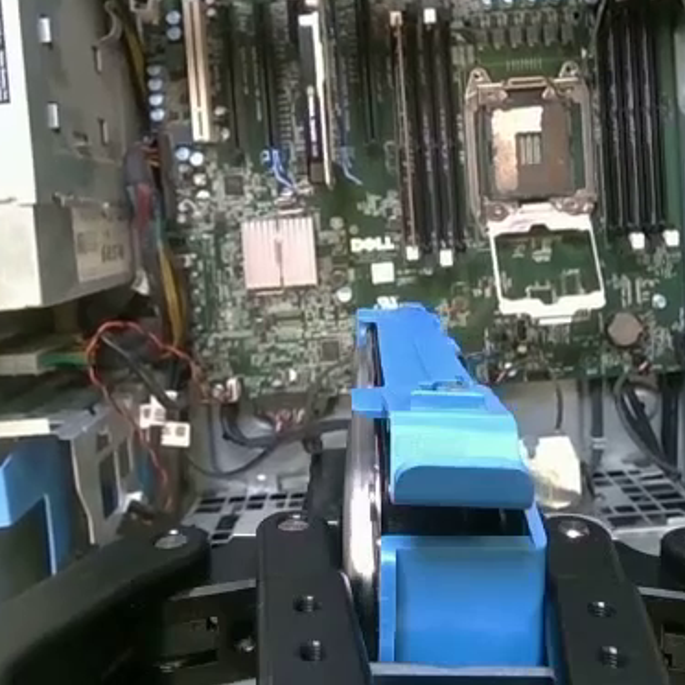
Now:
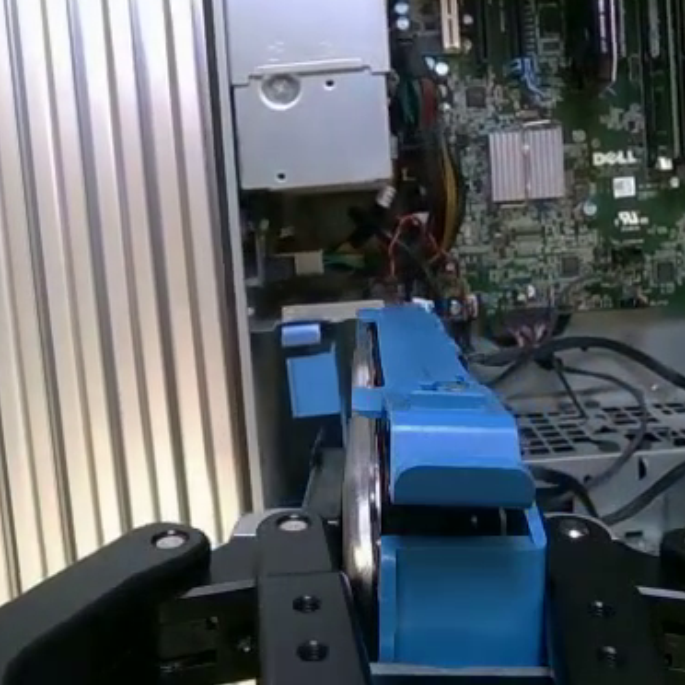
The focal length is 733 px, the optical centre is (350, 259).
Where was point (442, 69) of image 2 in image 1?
[198, 158]
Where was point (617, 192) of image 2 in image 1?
[376, 278]
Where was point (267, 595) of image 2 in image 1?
on the gripper
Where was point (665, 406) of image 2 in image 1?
hidden
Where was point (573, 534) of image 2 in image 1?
on the gripper
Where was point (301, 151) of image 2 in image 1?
out of view
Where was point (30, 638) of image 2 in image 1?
on the gripper
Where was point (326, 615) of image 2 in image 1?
on the gripper
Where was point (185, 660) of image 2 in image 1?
on the gripper
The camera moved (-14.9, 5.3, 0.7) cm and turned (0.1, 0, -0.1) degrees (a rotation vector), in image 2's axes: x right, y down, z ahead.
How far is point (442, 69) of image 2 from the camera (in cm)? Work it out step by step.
In image 1: (198, 158)
Lens distortion: small
Without the rotation = (198, 158) rotated by (-0.1, 0, 0.1) degrees = (198, 159)
Parallax in x = 198 - 442 = -244 px
Pixels from centre = 198 - 350 = -152 px
Depth = (focal length * move right - pixels from centre * move ahead) / parallax = (733 * (-14.9) - (-152) * 0.7) / (-244) = (-10921.7 - (-106.4)) / (-244) = -10815.3 / (-244) = 44.3 cm
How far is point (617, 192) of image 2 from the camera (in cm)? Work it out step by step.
In image 1: (376, 278)
Lens distortion: small
Without the rotation = (376, 278) rotated by (-0.1, 0, 0.1) degrees = (376, 279)
Parallax in x = 376 - 617 = -241 px
Pixels from centre = 376 - 350 = 26 px
Depth = (focal length * move right - pixels from centre * move ahead) / parallax = (733 * (-14.9) - 26 * 0.7) / (-241) = (-10921.7 - 18.2) / (-241) = -10939.9 / (-241) = 45.4 cm
